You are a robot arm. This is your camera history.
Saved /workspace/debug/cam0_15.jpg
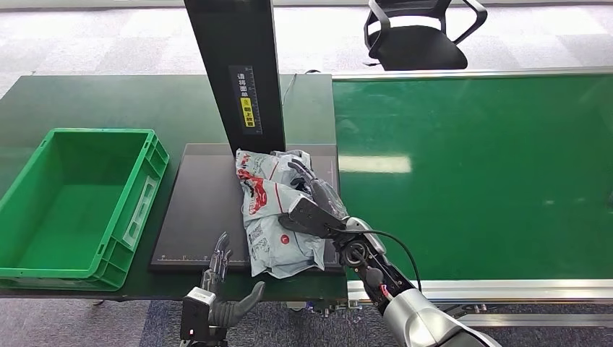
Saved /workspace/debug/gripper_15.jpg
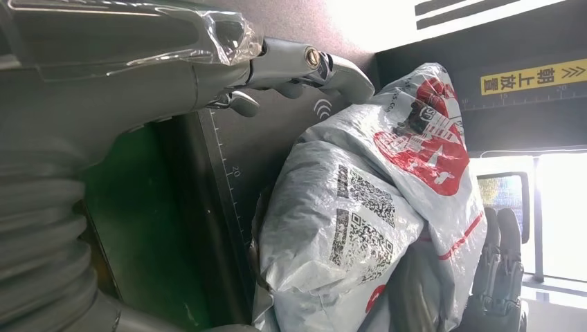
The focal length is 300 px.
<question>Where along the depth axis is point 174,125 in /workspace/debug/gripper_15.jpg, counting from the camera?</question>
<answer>0.141 meters</answer>
